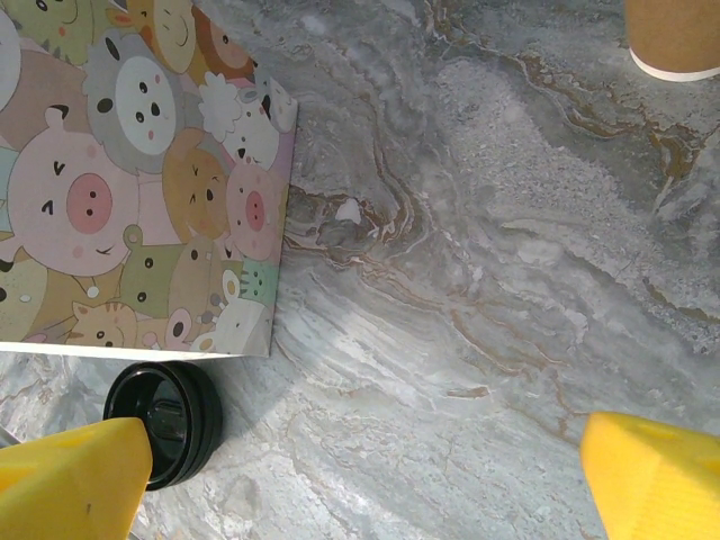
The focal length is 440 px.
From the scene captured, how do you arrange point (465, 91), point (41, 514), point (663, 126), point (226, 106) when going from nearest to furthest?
point (41, 514)
point (663, 126)
point (226, 106)
point (465, 91)

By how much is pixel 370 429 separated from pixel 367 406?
0.046 ft

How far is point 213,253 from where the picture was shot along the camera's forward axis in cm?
27.0

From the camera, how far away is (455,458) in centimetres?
25.4

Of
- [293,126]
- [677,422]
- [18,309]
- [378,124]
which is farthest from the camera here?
[293,126]

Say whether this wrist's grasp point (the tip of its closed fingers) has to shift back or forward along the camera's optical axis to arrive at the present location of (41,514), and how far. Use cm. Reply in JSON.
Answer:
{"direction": "back", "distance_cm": 2.9}

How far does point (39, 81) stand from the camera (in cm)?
17.0

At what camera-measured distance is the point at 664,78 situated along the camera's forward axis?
243mm

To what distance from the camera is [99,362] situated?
0.412 m

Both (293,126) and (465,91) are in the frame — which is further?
(293,126)

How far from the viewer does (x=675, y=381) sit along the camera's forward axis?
215 millimetres

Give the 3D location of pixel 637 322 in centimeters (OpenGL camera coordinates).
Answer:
(14.4, -2.7, -22.7)

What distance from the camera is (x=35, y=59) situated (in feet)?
0.553

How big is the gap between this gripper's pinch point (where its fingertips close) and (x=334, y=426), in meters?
0.211

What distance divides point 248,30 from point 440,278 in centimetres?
30.9

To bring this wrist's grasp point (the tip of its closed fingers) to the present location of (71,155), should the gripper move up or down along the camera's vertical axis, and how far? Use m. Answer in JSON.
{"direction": "up", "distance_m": 0.084}

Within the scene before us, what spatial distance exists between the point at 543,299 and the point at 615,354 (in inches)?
1.80

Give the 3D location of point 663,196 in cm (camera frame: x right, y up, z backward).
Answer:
(16.2, 4.0, -23.4)

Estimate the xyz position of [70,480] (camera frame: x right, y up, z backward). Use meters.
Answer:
(-0.047, -0.034, -0.070)

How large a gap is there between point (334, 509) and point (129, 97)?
26.4 cm

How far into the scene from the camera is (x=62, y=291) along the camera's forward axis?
0.183m

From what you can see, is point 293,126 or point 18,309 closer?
point 18,309

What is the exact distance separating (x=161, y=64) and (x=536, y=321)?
0.246 m

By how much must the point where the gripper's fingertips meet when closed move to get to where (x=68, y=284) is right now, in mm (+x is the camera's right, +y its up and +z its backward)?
(-126, 30, -91)

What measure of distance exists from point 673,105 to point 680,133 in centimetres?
1.7

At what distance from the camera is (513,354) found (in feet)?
0.826

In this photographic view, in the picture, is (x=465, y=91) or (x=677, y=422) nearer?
(x=677, y=422)
